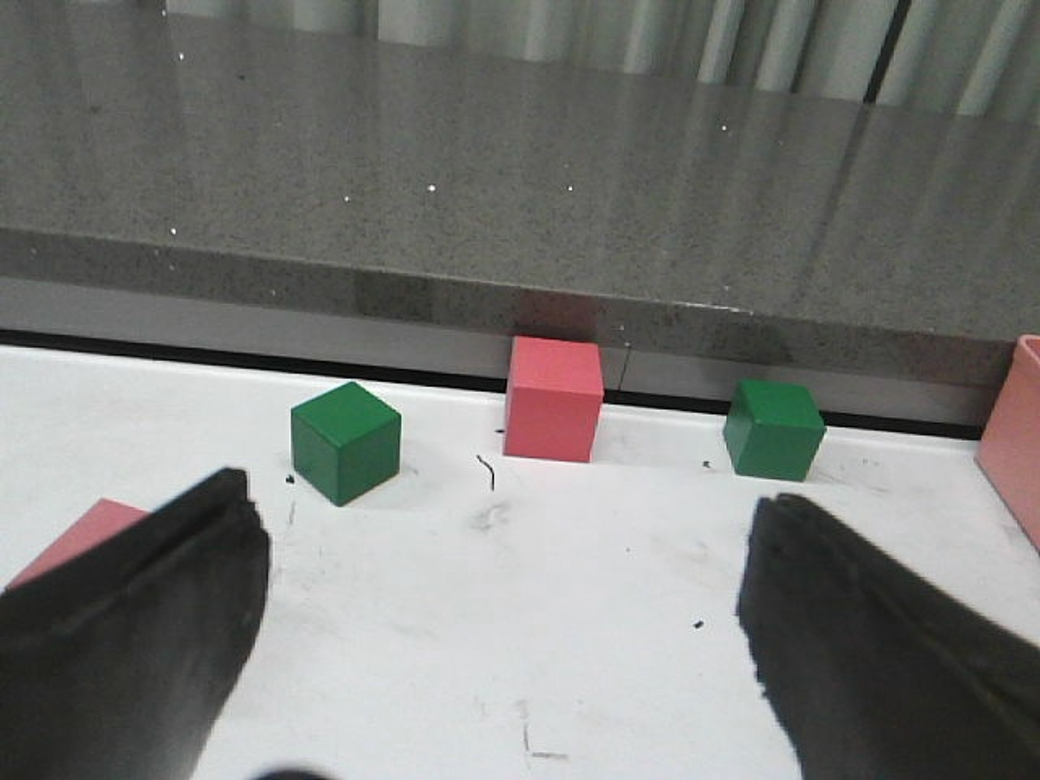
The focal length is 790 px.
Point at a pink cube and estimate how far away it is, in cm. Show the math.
Position in the image: (554, 397)
Edges: (548, 459), (560, 342)
Apparent span = √((560 − 548)² + (459 − 342)²) = 118 px
Physical span ≈ 7.9 cm
Depth = focal length × physical span / apparent span = 790 × 7.9 / 118 = 52.9 cm
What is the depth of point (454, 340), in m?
0.57
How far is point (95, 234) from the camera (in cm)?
53.2
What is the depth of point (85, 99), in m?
0.73
